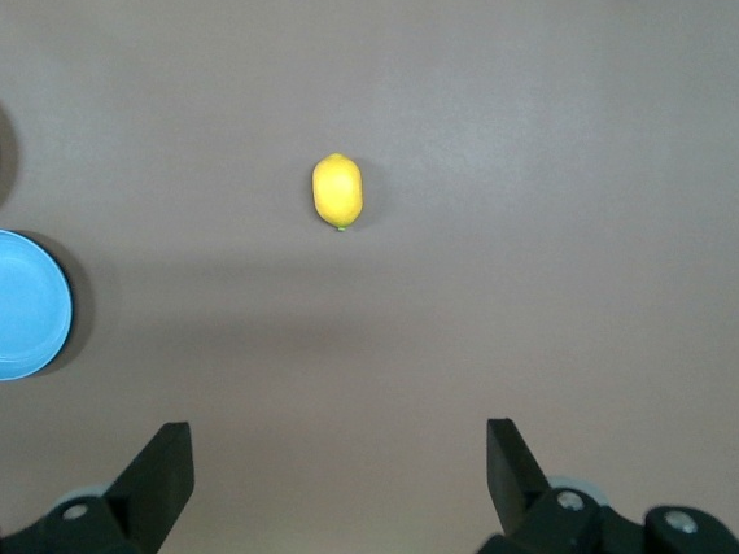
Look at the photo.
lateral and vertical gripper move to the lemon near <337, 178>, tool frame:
left by 1 in, then up by 3 in
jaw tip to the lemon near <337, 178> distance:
18 in
